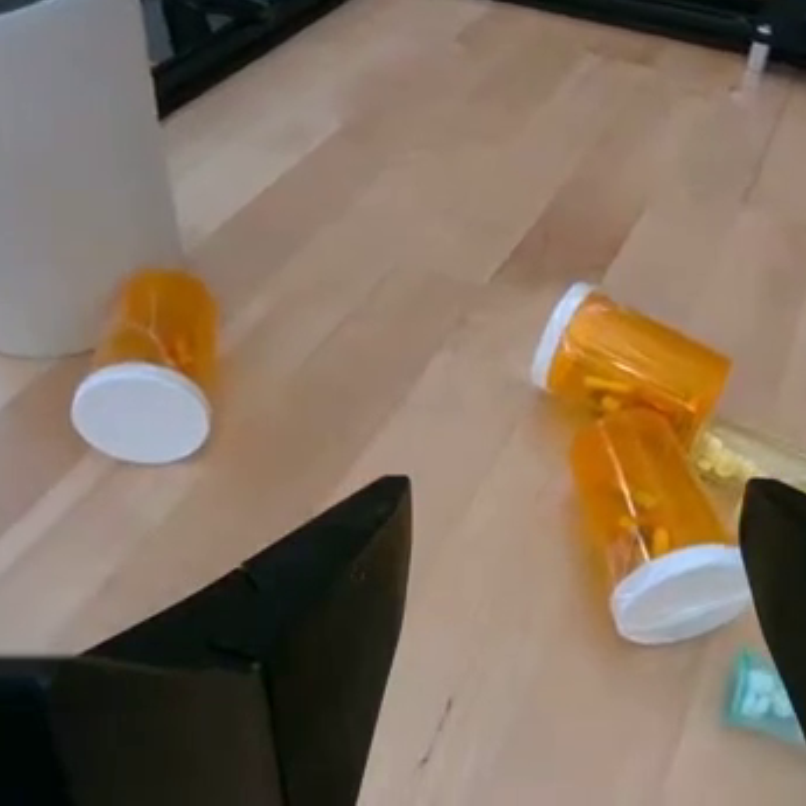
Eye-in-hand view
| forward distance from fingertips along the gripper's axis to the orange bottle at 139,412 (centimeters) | 15.2 |
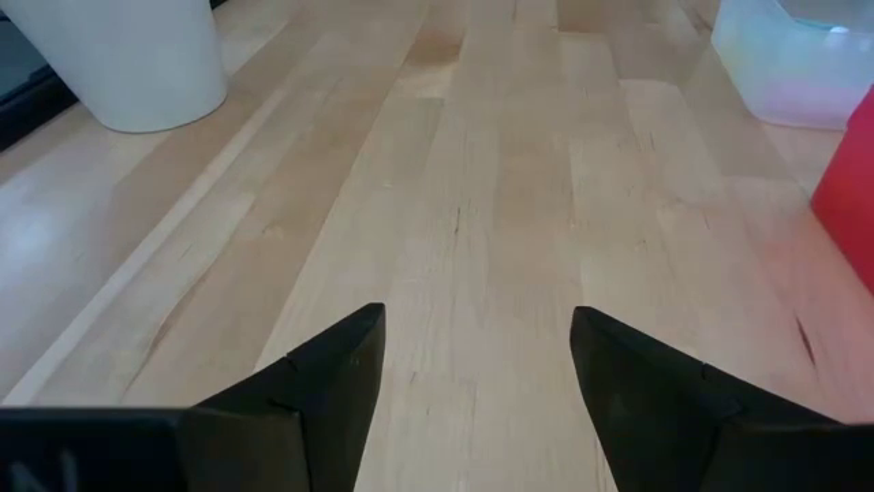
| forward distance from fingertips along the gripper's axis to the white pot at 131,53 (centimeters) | 20.4 |
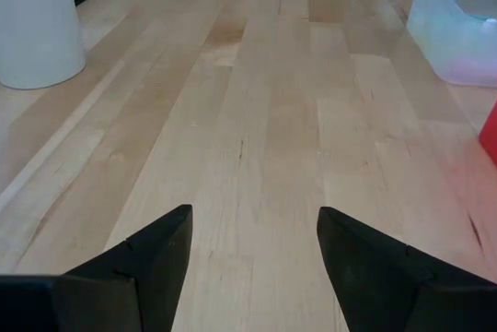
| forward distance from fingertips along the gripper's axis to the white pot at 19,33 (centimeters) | 20.3 |
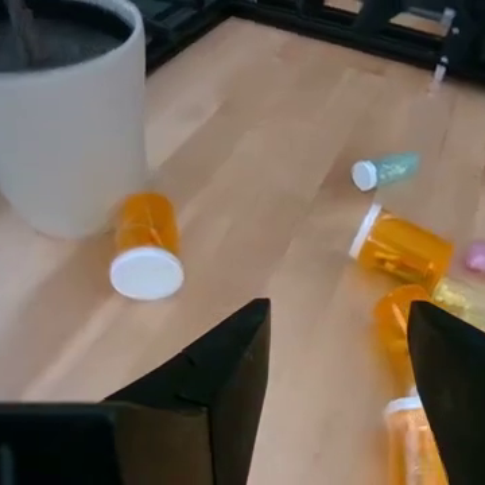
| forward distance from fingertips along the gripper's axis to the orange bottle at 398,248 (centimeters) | 20.5 |
